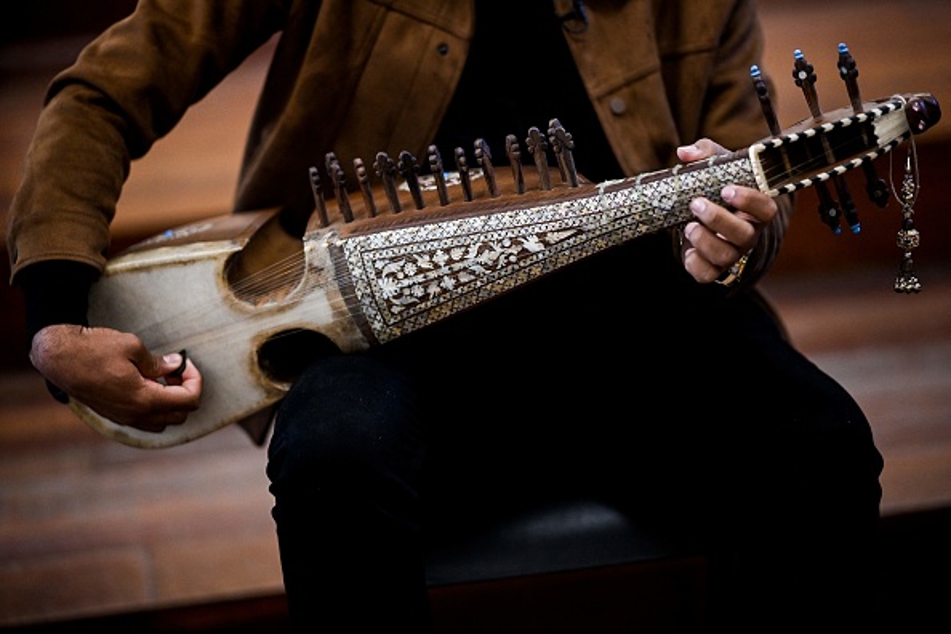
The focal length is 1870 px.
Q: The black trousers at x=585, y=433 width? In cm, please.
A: 35.7 cm.
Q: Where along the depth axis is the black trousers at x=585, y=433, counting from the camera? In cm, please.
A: 185.2 cm.
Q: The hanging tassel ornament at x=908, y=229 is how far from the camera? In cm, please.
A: 158.8 cm.
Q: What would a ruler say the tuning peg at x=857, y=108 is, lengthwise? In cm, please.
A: 14.2 cm.
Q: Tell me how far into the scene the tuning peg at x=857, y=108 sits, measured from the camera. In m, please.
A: 1.574 m.
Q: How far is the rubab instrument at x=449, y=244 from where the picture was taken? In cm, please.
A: 166.7 cm.
